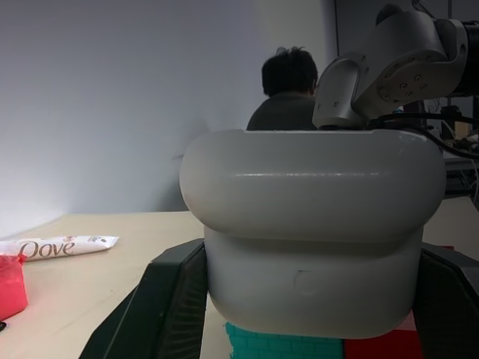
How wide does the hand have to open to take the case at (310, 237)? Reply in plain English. 0.049 m wide.
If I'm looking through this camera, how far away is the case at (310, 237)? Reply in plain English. 0.079 m from the camera.
